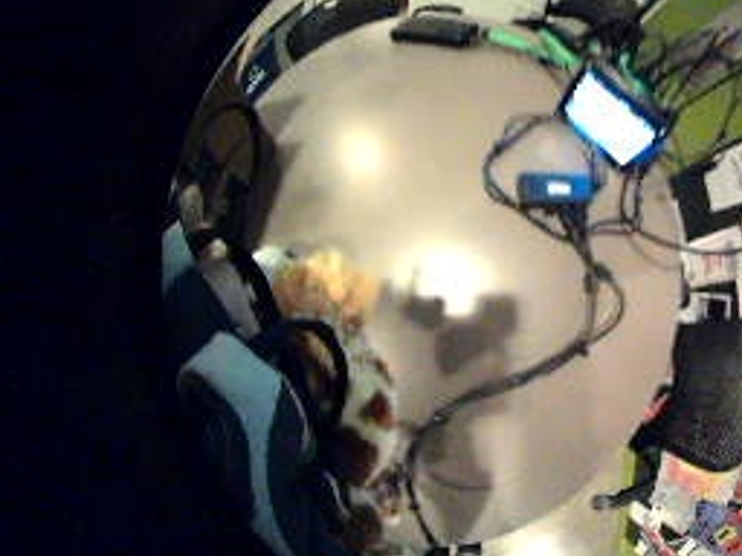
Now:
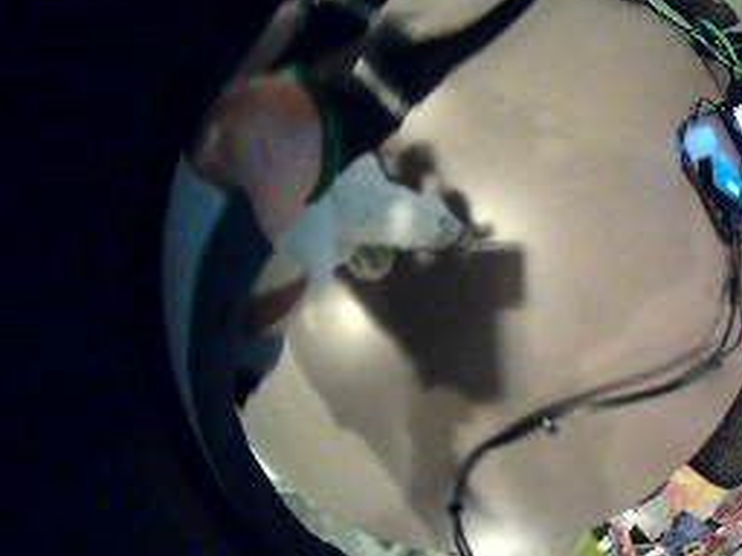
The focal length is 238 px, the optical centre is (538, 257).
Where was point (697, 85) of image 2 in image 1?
[535, 100]
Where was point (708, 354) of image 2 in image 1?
[566, 349]
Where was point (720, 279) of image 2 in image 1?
[560, 275]
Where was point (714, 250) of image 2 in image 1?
[544, 249]
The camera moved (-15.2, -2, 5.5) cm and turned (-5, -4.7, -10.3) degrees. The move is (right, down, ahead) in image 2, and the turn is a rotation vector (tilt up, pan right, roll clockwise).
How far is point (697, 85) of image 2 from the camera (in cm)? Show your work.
Same point in image 1: (535, 100)
Lens distortion: too large to triangulate
Depth ≈ 21.5 cm
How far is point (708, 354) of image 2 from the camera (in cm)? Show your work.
Same point in image 1: (566, 349)
Lens distortion: too large to triangulate
Depth ≈ 20.3 cm
